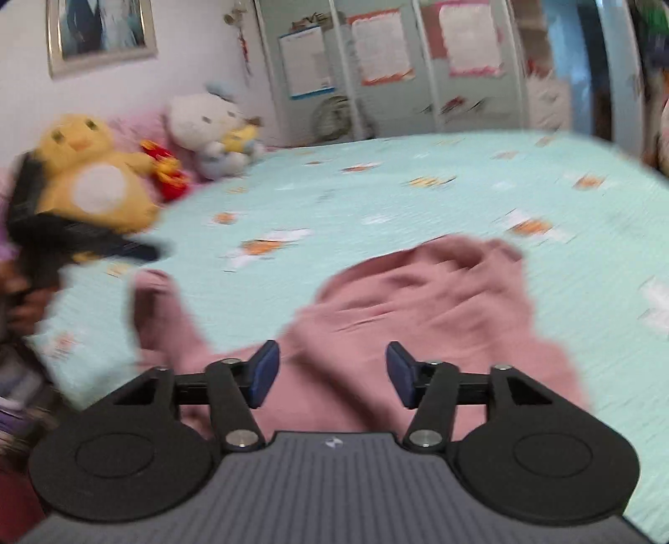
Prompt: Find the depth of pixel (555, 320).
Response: 267 mm

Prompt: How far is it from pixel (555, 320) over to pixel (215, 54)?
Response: 1943 mm

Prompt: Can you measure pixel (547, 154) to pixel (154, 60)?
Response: 1665 mm

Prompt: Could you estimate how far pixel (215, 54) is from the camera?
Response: 1374 mm

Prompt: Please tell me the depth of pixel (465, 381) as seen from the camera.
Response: 85 mm

